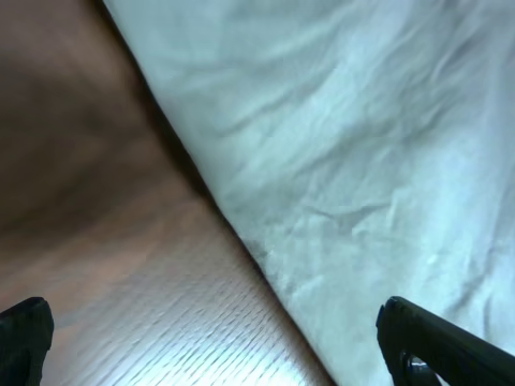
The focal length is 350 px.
1. Need to align with the white cloth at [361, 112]: what's my horizontal and vertical correction?
right 9.3 centimeters, up 2.1 centimeters
2. How far forward of the tool tip is the white cloth, along the tool axis?
15.3 centimeters
